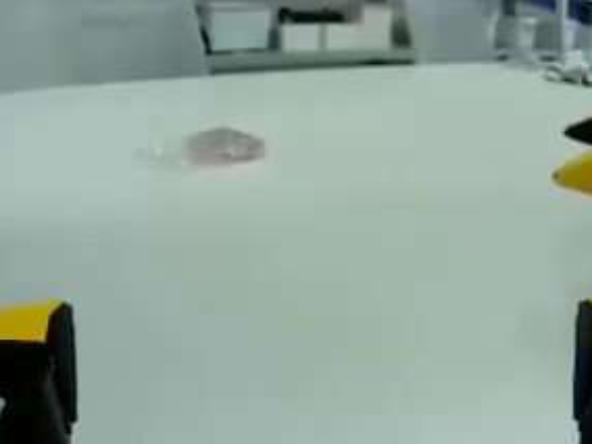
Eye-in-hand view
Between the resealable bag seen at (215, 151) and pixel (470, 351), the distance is 36.3 cm.
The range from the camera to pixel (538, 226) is 30.6 cm.
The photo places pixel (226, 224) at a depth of 33.4 cm.
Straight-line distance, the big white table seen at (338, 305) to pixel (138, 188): 23.9 cm.
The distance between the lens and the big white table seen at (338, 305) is 24.3 cm.
